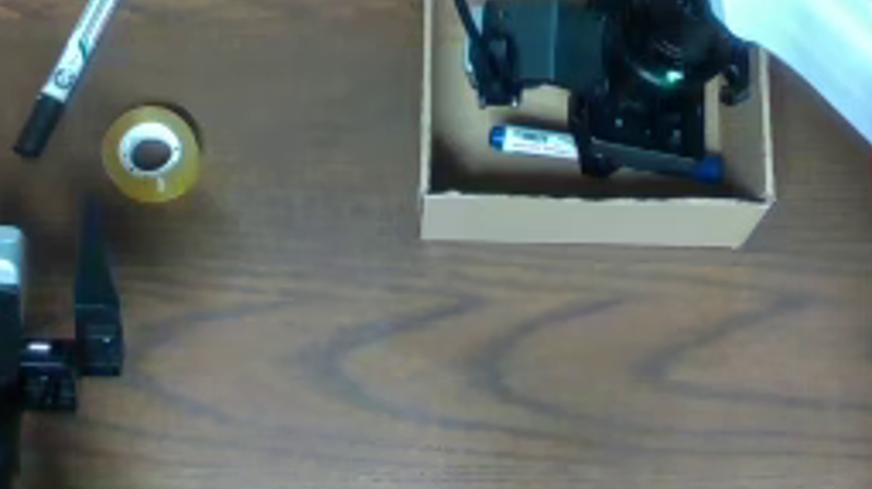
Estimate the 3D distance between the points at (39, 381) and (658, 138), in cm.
32.9
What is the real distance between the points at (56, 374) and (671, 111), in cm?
33.5
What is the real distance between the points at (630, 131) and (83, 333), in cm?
29.1
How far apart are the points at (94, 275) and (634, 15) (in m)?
0.293
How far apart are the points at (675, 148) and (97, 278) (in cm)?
29.8
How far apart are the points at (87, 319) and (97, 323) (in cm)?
0.6
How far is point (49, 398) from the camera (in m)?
0.730
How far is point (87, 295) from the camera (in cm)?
71.6
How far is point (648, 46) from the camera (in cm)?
77.3
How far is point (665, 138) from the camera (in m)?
0.812
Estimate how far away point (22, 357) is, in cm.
69.5
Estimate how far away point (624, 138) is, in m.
0.805
